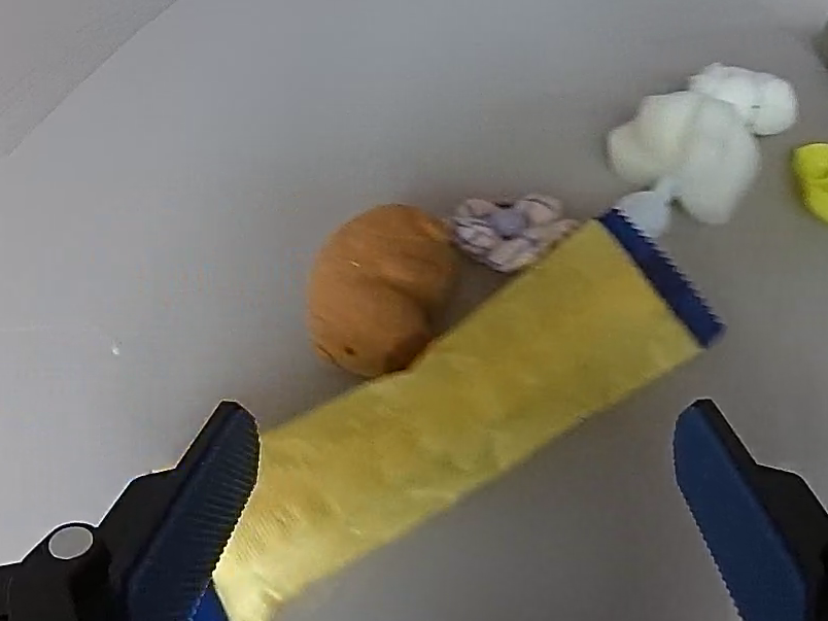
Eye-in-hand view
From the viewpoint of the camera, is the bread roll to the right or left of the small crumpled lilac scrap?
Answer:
left
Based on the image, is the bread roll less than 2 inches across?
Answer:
yes
